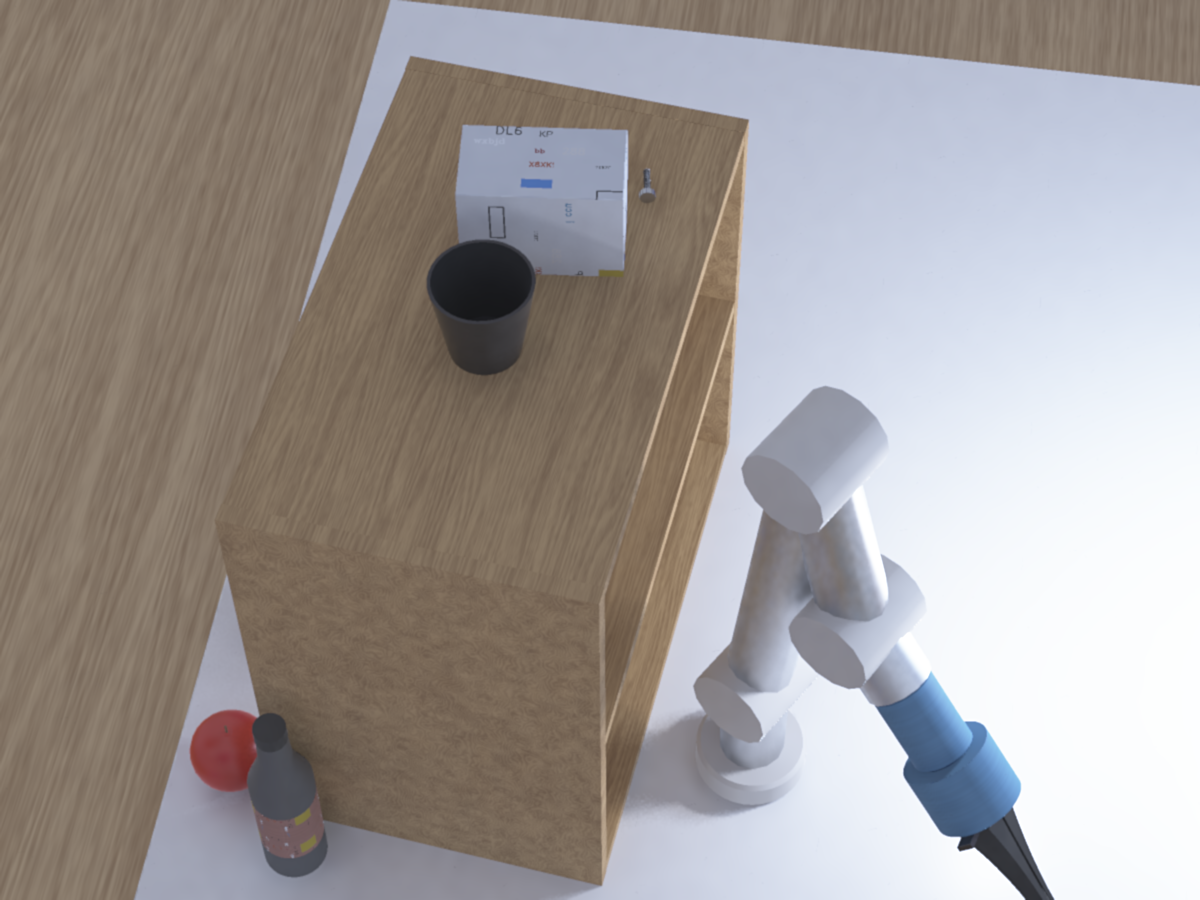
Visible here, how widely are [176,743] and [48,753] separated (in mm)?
171

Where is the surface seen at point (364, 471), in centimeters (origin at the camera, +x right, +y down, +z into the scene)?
(-19.0, 1.7, 206.0)

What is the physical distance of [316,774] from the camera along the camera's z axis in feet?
7.719

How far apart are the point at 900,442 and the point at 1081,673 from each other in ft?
1.061

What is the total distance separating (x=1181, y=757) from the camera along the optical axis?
2462 millimetres

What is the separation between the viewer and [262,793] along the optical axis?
227.5 centimetres

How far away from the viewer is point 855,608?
2.102 meters

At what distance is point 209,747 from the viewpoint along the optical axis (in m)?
2.397

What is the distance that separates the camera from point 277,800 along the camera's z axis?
2275 mm

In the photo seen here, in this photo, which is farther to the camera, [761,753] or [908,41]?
[908,41]

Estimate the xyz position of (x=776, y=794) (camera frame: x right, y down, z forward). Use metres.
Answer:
(0.168, 0.327, 2.424)

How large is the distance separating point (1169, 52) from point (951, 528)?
1.799 meters

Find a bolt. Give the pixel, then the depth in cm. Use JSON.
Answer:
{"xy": [647, 190], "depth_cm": 221.4}

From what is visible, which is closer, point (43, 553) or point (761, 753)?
point (761, 753)

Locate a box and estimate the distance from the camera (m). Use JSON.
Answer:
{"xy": [546, 195], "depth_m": 2.098}

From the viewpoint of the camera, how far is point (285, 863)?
2.371m

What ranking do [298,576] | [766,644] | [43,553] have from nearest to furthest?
[298,576] < [766,644] < [43,553]

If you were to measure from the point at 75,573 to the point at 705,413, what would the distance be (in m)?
1.297

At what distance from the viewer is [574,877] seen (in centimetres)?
238.6
